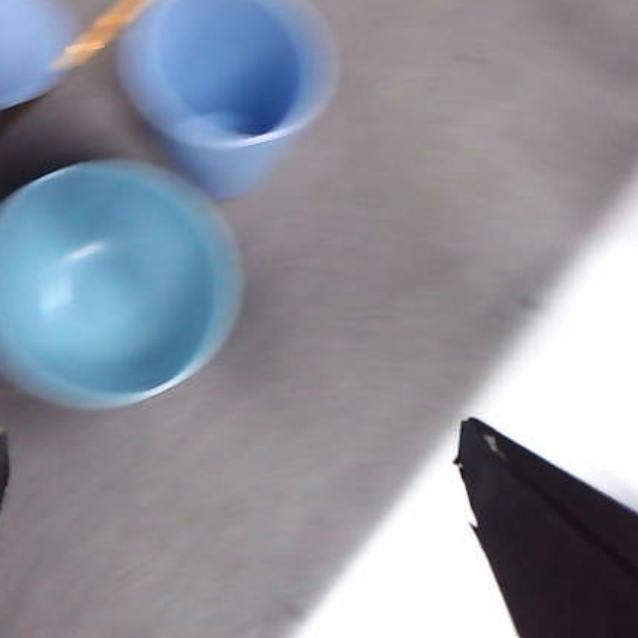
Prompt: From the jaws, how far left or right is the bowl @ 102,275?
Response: 7.5 centimeters to the left

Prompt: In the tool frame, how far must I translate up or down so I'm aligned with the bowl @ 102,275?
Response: 5.8 centimeters down

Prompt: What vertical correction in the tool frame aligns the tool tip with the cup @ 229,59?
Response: 5.4 centimeters up

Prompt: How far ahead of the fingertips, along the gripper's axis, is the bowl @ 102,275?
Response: 24.7 centimeters

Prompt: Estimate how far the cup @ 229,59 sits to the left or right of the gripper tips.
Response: 0.4 centimeters to the left

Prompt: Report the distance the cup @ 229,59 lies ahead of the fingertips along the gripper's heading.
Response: 28.9 centimeters

